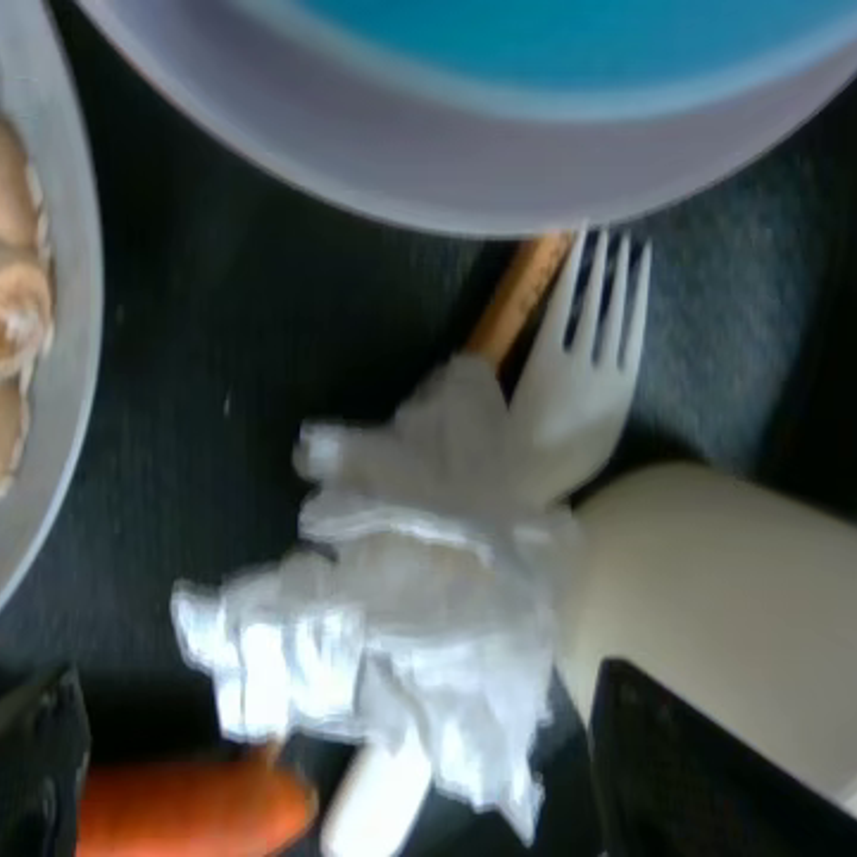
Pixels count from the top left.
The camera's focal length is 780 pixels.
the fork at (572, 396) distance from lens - 5.8 inches
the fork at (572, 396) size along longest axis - 2.2 inches
